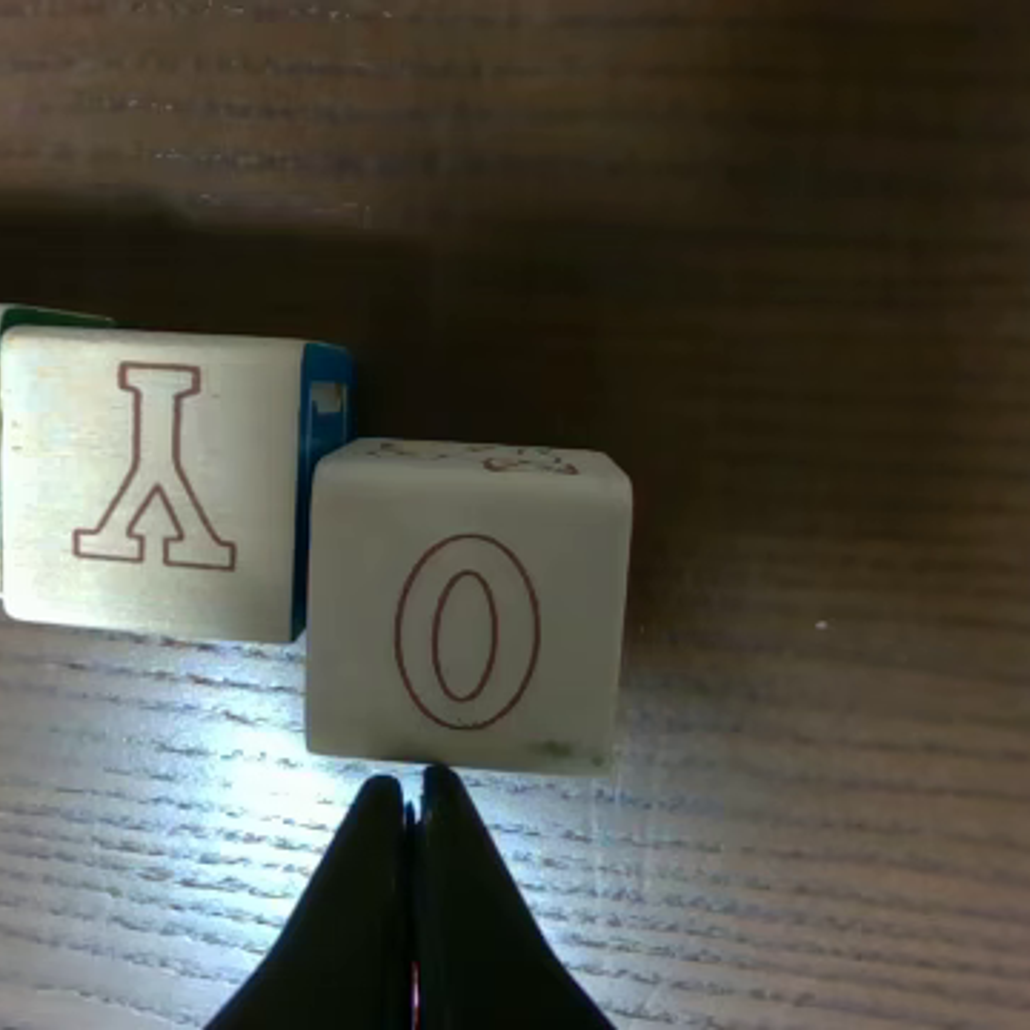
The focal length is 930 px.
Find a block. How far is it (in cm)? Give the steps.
Location: (470, 545)
Edge pixels: (309, 591), (623, 615)
Span in the image = √((623 − 309)² + (615 − 591)²) = 315 px
True span ≈ 2.9 cm
Distance from the camera = focal length × true span ÷ span in the image = 930 × 2.9 ÷ 315 = 8.6 cm
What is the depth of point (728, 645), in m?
0.11
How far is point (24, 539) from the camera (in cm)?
9.1
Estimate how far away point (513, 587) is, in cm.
8.5
